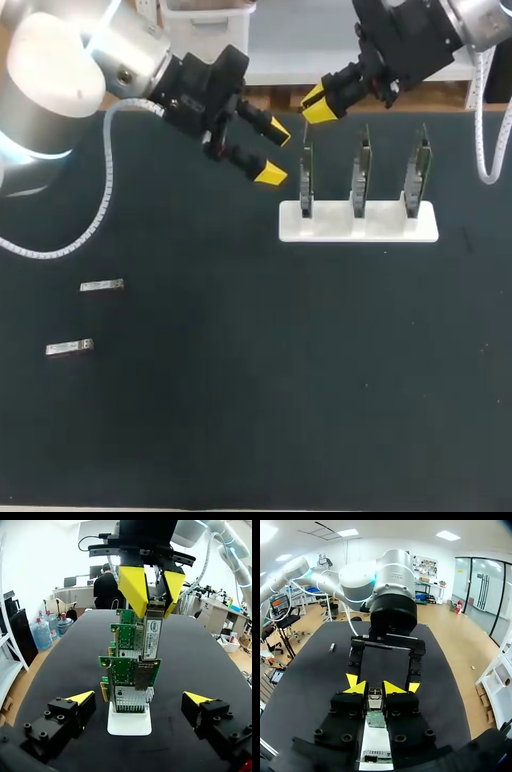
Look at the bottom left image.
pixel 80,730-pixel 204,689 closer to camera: Pixel 80,730.
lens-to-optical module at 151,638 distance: 103 mm.
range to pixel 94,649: 376 mm.
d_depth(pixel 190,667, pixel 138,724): 132 mm.
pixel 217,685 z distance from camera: 253 mm.
